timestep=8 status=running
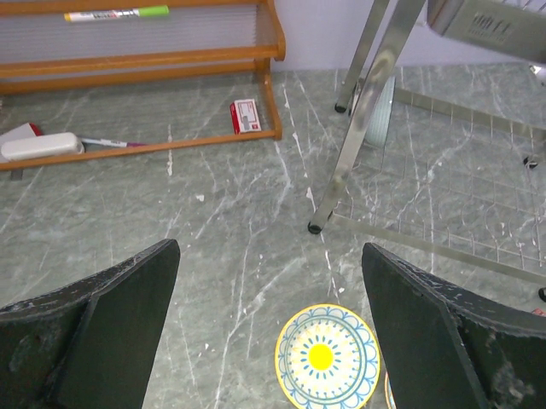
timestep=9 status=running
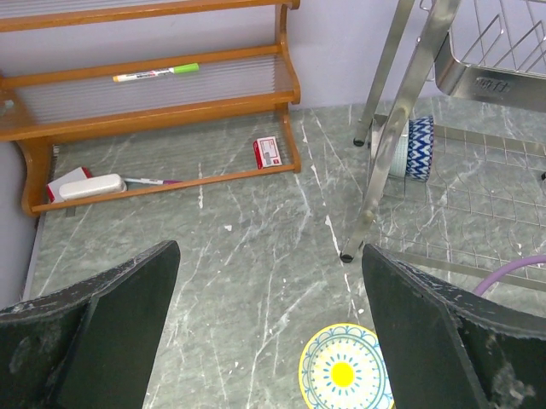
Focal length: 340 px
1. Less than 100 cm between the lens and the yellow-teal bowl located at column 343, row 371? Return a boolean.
true
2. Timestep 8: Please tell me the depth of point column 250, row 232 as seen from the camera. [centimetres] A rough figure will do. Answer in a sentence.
The depth of point column 250, row 232 is 52 cm.
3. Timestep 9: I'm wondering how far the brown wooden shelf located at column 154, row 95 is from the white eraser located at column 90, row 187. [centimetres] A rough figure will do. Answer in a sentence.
A straight line from the white eraser located at column 90, row 187 to the brown wooden shelf located at column 154, row 95 would be 21 cm long.
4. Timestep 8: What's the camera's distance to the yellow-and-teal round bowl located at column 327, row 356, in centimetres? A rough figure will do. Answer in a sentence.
The distance from the camera to the yellow-and-teal round bowl located at column 327, row 356 is 43 cm.
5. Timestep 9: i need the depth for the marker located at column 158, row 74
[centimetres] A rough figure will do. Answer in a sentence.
The camera is separated from the marker located at column 158, row 74 by 57 cm.
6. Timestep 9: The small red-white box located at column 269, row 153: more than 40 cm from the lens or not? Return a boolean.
true
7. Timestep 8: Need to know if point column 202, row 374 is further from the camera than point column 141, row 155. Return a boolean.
false
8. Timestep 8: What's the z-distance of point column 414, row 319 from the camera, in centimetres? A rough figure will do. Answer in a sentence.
From where the picture was taken, point column 414, row 319 is about 10 cm away.
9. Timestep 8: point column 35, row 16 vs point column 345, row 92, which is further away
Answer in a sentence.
Looking at point column 35, row 16 and point column 345, row 92, the one further back is point column 345, row 92.
